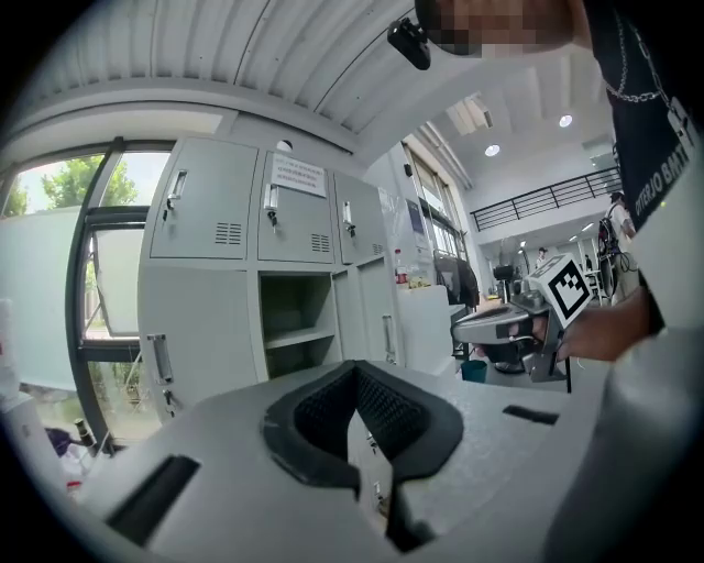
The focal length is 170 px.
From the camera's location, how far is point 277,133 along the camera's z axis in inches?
39.06

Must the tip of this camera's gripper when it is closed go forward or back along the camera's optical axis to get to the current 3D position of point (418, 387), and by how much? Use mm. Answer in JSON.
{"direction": "back", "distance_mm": 43}

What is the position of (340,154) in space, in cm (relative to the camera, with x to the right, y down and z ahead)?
(-12.4, -122.3, 137.7)

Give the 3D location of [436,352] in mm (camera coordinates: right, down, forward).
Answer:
(471, 408, 846)

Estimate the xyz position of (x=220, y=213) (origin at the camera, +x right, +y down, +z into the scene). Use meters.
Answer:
(-0.372, -0.188, 0.375)

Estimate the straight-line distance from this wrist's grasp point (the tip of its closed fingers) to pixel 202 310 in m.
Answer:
0.409

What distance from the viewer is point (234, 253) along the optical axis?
39.3cm

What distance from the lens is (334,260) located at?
0.596 meters

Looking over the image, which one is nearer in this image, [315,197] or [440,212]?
[315,197]

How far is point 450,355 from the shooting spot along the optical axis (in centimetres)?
98.2

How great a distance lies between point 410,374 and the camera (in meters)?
0.084

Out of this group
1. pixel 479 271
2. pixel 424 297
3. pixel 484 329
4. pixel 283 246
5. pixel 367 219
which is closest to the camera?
pixel 484 329

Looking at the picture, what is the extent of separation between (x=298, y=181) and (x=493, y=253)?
7.183 metres

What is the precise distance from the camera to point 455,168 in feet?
14.440

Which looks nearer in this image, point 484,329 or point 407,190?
point 484,329

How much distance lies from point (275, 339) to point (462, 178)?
7.203 meters

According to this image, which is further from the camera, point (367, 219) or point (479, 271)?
point (479, 271)

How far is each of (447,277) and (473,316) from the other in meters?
2.137

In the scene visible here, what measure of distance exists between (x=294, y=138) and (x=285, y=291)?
127.9cm

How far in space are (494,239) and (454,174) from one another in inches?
103.69

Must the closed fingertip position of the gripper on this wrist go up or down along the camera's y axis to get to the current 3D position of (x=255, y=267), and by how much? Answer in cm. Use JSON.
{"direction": "up", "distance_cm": 9.0}

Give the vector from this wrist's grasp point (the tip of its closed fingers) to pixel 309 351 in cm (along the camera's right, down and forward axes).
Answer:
(-22.7, 30.1, 67.3)

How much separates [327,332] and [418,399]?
57.3 centimetres

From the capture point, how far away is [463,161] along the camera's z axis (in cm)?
437.0

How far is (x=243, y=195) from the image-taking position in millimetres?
421

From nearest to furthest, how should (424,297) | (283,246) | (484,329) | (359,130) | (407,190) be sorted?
(484,329) < (283,246) < (424,297) < (359,130) < (407,190)

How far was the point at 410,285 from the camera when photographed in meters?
0.908
